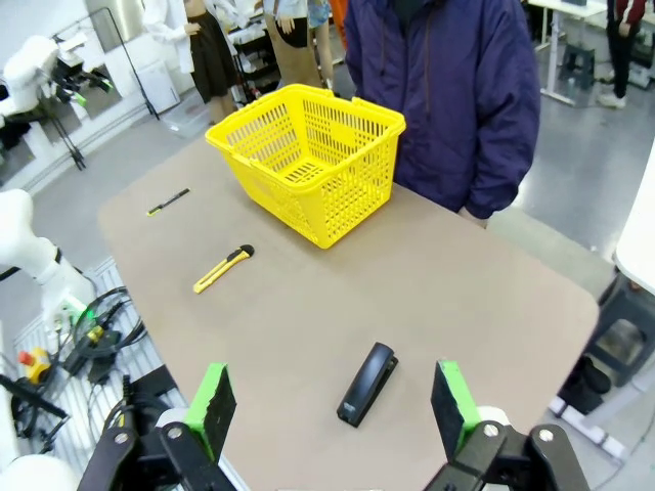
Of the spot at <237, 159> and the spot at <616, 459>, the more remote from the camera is the spot at <616, 459>.
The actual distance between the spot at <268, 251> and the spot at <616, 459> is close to 144.6 cm.
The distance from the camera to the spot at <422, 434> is 45.4 cm.
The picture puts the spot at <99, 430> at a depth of 67.1 cm.
